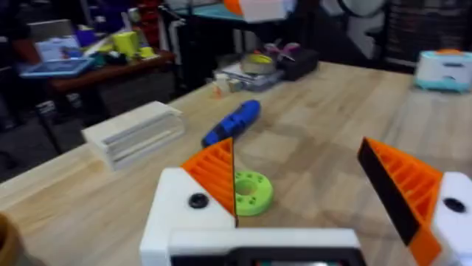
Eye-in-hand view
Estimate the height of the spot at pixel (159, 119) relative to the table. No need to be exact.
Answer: Its height is 48 millimeters.
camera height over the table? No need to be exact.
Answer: It's 320 millimeters up.
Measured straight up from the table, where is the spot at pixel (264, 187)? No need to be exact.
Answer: Its height is 18 millimeters.
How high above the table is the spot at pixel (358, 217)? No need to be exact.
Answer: It's 0 millimeters up.
